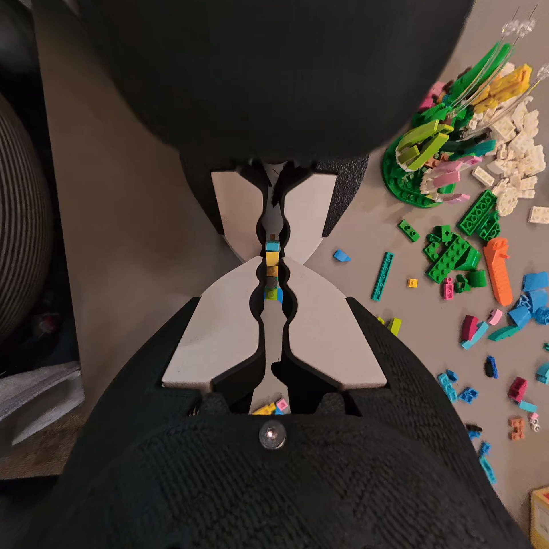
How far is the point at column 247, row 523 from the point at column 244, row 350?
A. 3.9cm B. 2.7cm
A.
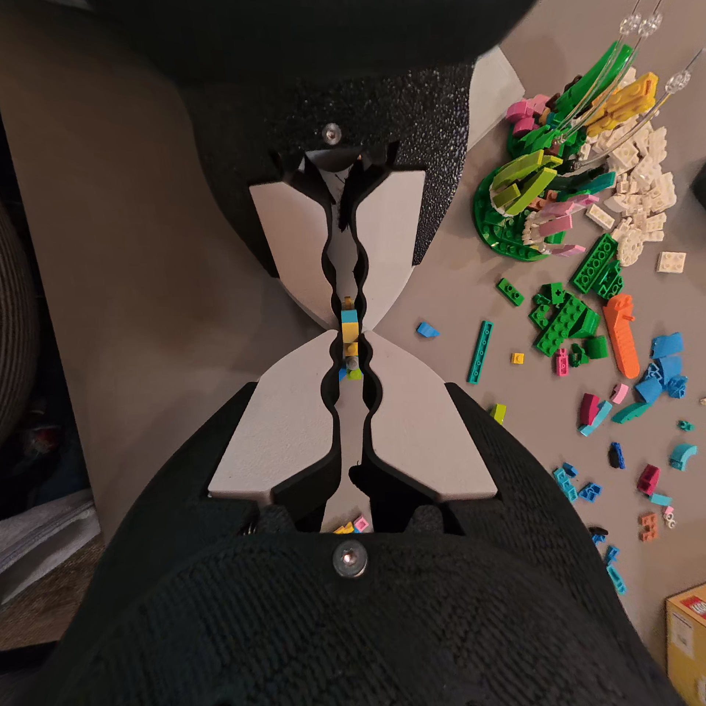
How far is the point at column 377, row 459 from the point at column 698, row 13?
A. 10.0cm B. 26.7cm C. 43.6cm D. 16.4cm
C.
